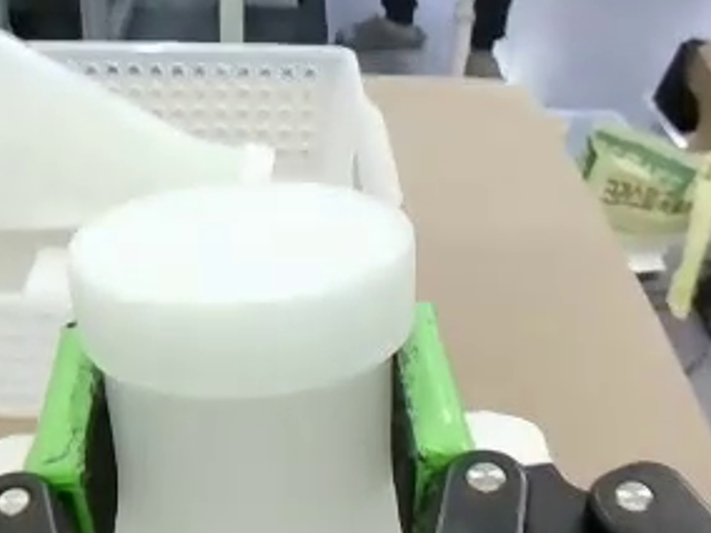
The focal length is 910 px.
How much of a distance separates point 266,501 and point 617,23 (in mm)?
3131

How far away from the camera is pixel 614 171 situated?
1660 mm

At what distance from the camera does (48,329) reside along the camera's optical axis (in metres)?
0.309

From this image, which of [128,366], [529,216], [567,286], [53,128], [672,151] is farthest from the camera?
[672,151]

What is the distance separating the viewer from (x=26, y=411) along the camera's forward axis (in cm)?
34.5

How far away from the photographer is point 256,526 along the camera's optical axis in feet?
0.432

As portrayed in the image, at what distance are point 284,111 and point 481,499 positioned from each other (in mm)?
395

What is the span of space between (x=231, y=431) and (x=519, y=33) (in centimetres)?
289.3

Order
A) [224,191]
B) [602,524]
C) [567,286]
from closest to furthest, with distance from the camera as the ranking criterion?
1. [602,524]
2. [224,191]
3. [567,286]

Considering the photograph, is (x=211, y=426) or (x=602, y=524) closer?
(x=602, y=524)

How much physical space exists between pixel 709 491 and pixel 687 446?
0.088 feet

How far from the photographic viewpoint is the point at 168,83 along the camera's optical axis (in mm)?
466

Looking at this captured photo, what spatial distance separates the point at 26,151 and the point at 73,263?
0.950 feet

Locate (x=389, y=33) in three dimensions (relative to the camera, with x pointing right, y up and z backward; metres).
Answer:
(0.110, 0.699, -2.683)

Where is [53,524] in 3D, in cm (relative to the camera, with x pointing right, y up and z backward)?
(-3.5, -3.2, -10.2)

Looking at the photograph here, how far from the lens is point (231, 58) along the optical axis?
462 millimetres

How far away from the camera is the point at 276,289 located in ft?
0.389

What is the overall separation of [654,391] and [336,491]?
30.5cm

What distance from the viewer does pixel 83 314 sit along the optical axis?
5.04 inches

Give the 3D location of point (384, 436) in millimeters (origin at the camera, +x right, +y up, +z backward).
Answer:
(5, -26, -138)

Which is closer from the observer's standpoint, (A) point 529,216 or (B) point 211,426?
(B) point 211,426

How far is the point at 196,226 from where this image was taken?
0.136 m
